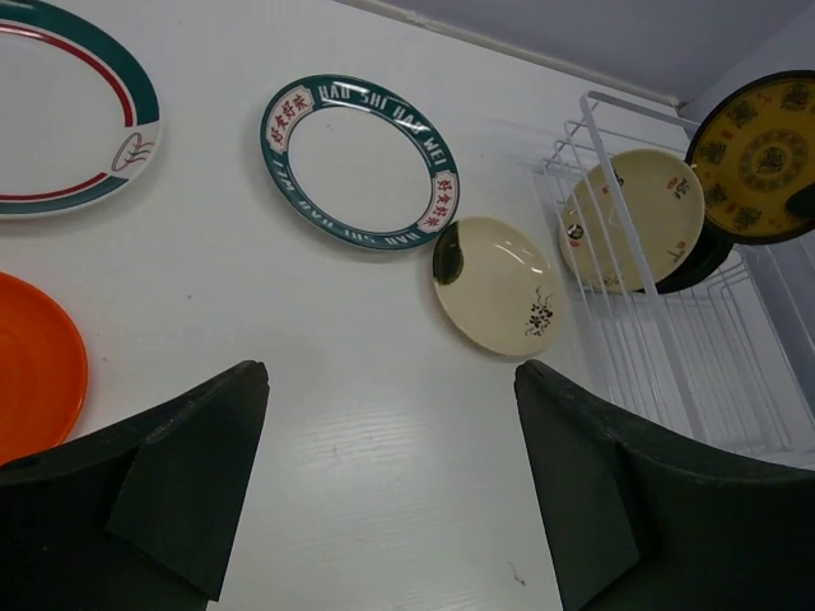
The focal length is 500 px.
> If this photo were flipped top to bottom, which half would the part of the rack at pixel (694, 359) appear in, right or left?
Right
> Which half of the photo, right or left, would you crop off to get rid of the part of the rack at pixel (694, 359)?
Right
